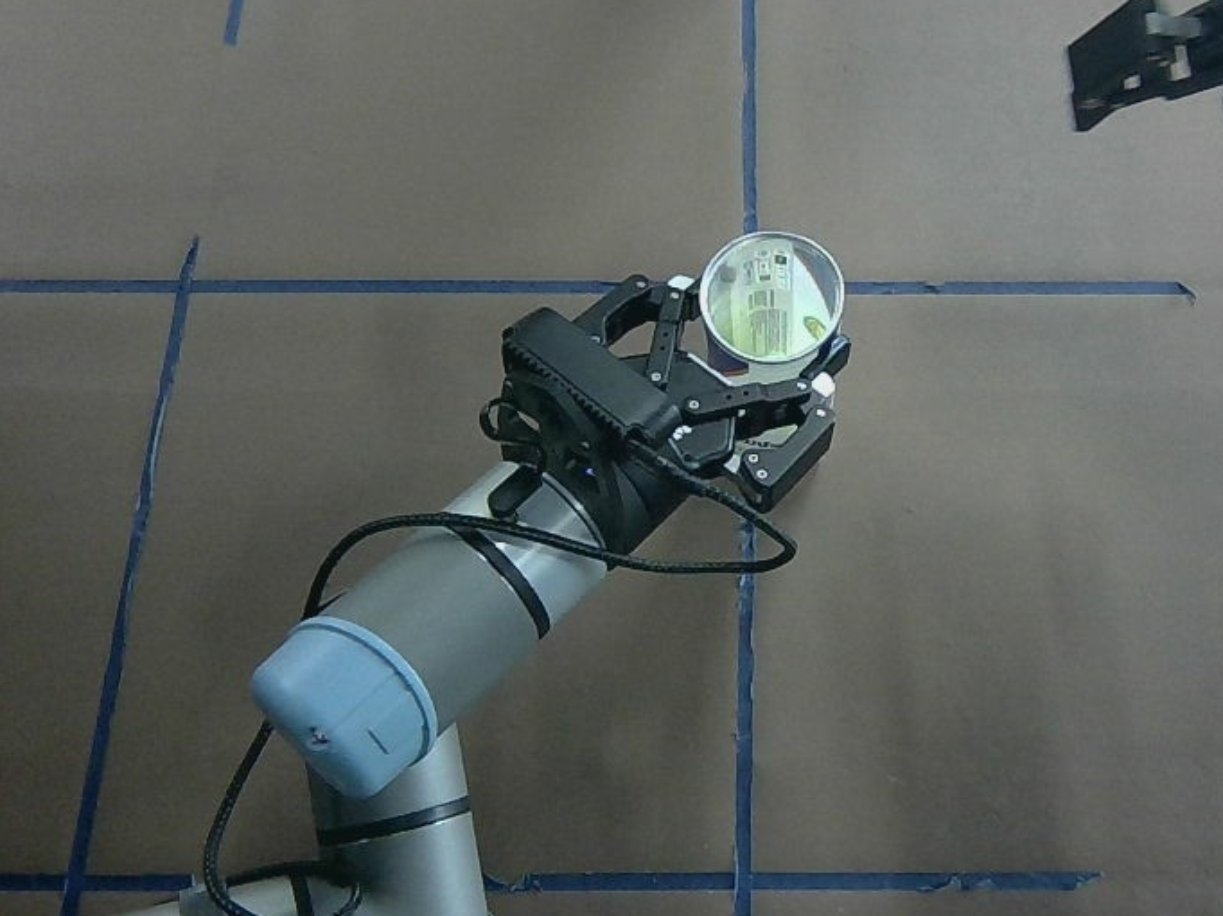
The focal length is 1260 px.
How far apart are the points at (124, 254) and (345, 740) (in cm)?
54.7
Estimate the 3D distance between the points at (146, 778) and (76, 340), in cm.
31.8
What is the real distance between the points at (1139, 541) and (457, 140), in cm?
57.0
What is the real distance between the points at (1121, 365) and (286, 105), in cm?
64.5
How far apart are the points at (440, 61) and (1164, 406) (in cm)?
60.0
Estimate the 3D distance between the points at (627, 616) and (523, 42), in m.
0.462
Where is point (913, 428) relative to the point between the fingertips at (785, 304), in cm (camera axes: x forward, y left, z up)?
17.0, -8.8, -6.7
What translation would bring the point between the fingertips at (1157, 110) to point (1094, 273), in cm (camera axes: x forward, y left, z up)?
23.8, -2.7, -5.5
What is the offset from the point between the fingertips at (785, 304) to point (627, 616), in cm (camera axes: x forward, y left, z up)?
12.4, 10.1, -18.9
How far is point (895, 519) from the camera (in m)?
0.836
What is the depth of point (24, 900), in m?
0.746
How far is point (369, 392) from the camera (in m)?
0.865
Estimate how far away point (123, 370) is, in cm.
86.6
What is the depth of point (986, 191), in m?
0.929
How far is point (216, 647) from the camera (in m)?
0.798
